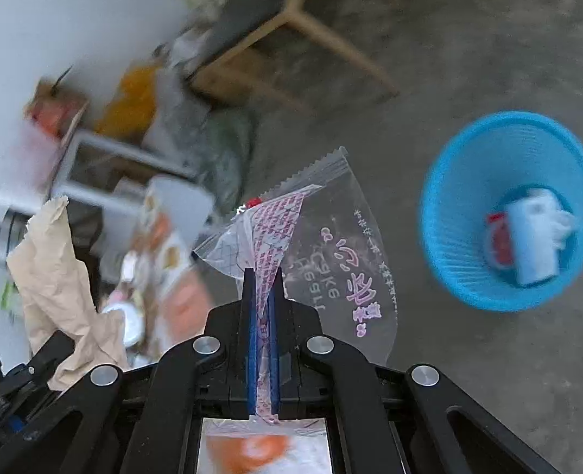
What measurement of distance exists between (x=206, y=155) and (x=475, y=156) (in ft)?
3.447

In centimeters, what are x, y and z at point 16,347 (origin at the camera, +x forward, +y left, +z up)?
(166.9, 189.3, -86.4)

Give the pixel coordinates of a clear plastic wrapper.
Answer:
(328,243)

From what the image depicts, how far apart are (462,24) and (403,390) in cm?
86.8

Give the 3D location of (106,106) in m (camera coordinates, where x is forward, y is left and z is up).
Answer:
(1.581, 1.053, 0.721)

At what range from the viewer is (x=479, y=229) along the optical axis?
0.468 metres

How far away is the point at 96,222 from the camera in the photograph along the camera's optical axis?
1.887m

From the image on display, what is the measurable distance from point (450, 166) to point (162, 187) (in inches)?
21.78

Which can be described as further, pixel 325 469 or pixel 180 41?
pixel 180 41

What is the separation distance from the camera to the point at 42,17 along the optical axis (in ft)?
4.195

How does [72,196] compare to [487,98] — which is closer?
[487,98]

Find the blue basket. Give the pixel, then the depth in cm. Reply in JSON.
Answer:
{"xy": [464, 188], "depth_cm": 42.4}

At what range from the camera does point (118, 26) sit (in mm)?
1552

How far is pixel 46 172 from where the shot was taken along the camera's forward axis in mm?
851

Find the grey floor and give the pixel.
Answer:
(530, 385)

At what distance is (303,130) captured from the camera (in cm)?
105.7

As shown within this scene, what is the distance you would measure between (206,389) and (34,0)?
7.799 feet

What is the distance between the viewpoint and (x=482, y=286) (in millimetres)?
398

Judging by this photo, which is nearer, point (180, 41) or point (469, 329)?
point (469, 329)

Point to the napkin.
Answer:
(58, 275)

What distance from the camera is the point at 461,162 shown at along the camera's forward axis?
0.402 metres
